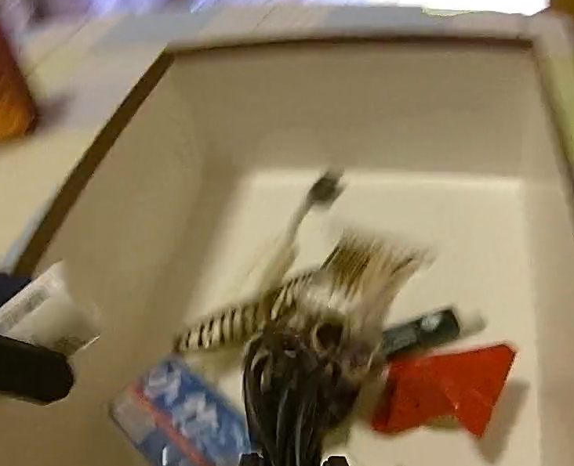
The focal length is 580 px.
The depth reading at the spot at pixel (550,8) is 614 mm.
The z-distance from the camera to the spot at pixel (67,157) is 543 mm.
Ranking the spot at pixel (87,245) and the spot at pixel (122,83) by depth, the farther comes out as the spot at pixel (122,83).
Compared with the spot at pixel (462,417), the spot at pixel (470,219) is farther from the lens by 136 mm.
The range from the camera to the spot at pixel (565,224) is 266 mm.
